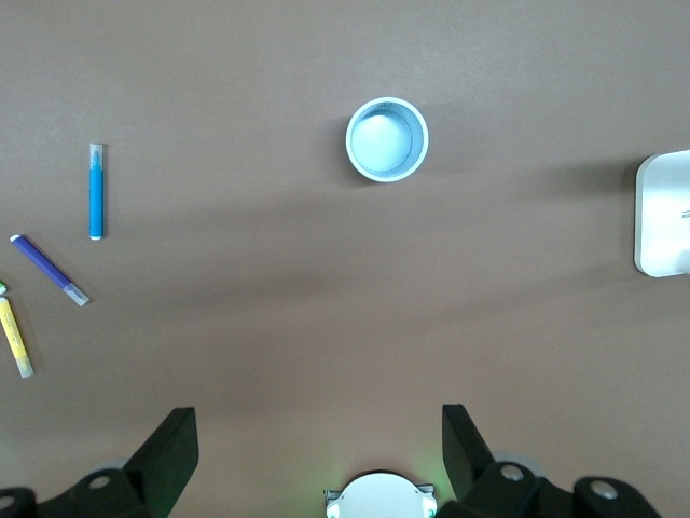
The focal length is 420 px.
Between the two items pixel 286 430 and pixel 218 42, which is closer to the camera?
pixel 218 42

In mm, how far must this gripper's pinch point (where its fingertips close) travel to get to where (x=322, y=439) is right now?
572

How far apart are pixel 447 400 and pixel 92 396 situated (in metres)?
0.574

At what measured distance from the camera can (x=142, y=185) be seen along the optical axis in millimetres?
570

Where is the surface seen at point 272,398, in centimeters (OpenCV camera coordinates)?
(-12.0, 22.0, 66.4)

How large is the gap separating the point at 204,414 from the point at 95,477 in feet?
2.063

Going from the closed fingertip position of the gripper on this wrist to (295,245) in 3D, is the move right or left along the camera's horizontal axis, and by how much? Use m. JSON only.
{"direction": "left", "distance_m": 0.062}

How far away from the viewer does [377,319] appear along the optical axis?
621 mm

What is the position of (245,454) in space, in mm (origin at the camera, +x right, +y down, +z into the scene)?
(-172, 326, 697)

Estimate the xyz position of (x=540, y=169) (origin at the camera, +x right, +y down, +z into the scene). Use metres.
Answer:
(0.257, -0.121, 0.553)

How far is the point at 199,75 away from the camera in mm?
528

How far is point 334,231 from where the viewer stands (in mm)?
583

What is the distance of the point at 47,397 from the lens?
67.3cm

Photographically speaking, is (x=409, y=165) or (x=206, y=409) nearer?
(x=409, y=165)

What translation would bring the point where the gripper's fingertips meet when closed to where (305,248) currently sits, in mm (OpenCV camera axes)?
(-48, -77, 427)

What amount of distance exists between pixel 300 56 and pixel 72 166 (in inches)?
13.54

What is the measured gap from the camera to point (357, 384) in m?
0.653

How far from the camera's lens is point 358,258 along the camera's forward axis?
59.4cm

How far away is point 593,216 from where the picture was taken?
569 mm

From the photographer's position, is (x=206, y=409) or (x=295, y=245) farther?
(x=206, y=409)

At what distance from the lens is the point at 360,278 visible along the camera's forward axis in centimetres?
60.2

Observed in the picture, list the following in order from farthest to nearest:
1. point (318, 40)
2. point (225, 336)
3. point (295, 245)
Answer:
1. point (225, 336)
2. point (295, 245)
3. point (318, 40)

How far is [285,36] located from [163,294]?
39.5 centimetres

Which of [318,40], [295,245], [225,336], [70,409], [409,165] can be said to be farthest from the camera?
[70,409]

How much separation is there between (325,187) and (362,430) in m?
0.395

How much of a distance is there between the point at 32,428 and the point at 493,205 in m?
0.817

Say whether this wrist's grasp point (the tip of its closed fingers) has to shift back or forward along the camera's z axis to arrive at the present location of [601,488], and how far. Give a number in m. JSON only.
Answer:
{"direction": "back", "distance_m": 0.069}
